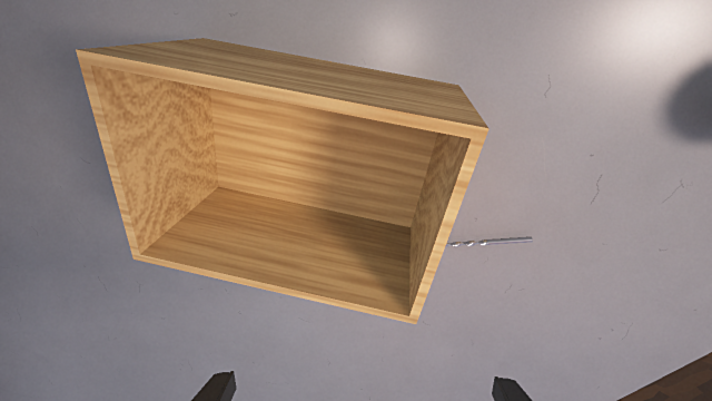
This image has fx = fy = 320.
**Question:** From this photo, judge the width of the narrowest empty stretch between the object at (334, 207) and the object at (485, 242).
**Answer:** 1.6 centimetres

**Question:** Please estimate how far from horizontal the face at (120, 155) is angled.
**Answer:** 89°

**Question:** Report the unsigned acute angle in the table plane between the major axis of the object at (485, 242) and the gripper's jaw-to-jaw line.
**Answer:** 11°

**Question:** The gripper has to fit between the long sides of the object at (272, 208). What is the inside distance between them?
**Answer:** 8.7 centimetres

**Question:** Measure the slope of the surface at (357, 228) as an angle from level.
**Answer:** 90°

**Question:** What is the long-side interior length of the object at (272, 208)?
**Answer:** 13.4 centimetres

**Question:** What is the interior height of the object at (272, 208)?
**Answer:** 7.4 centimetres

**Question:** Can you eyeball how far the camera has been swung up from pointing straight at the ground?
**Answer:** 31°

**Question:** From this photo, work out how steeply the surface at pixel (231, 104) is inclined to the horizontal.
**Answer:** 0°

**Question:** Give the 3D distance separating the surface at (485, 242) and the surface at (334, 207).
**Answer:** 10.3 centimetres

